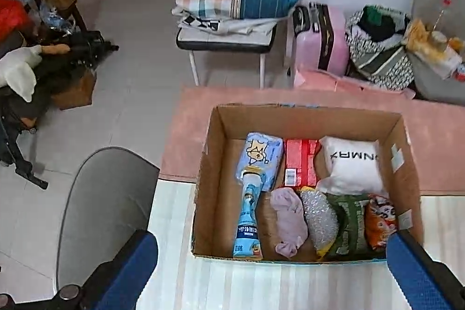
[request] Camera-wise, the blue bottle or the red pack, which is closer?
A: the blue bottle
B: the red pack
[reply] A: the blue bottle
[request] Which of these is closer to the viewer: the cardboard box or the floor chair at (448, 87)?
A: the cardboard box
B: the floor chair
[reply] A: the cardboard box
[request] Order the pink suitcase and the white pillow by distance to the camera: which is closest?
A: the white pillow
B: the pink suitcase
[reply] A: the white pillow
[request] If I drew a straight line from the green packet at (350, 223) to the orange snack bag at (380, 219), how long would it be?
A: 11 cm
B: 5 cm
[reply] B: 5 cm
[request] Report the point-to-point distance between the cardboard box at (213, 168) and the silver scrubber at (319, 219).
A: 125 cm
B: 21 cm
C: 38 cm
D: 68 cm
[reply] B: 21 cm
